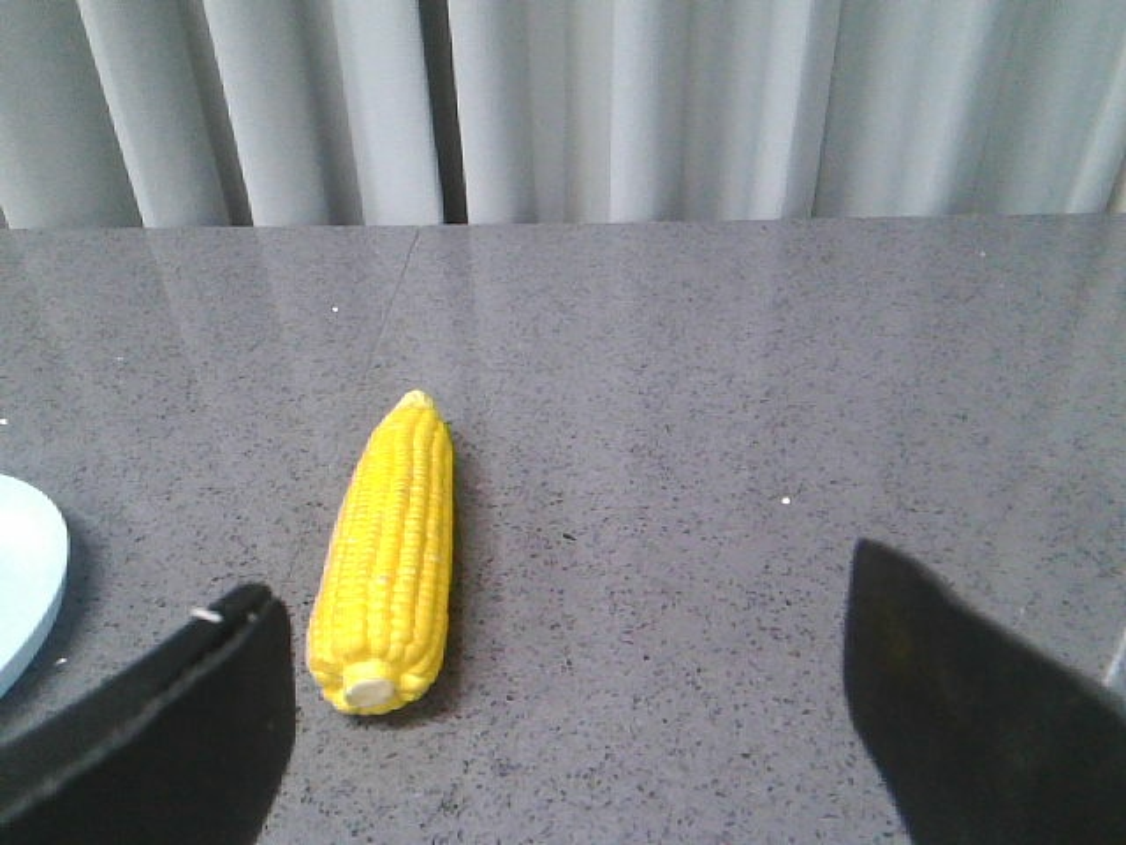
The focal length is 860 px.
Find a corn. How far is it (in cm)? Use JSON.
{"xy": [380, 620], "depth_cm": 30.0}
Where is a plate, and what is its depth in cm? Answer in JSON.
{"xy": [32, 529], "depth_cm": 38.9}
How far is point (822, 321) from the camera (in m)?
0.56
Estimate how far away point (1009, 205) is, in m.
0.70
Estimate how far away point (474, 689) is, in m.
0.33
